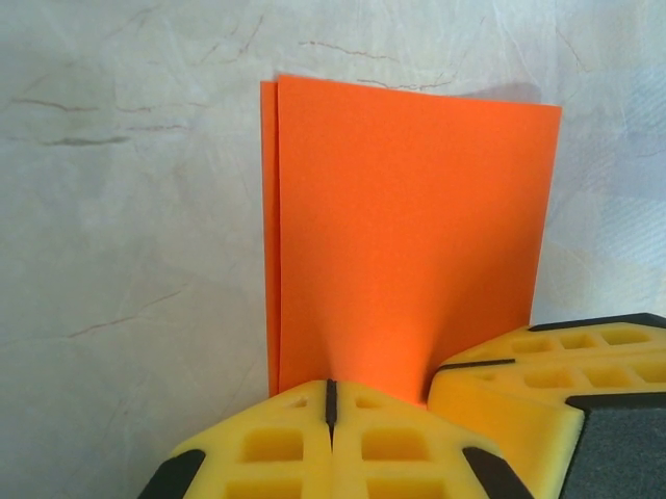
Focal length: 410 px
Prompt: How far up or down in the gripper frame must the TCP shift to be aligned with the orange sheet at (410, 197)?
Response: 42 mm up

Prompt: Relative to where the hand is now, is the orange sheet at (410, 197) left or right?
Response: right

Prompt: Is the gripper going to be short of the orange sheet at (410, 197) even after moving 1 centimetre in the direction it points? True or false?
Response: true

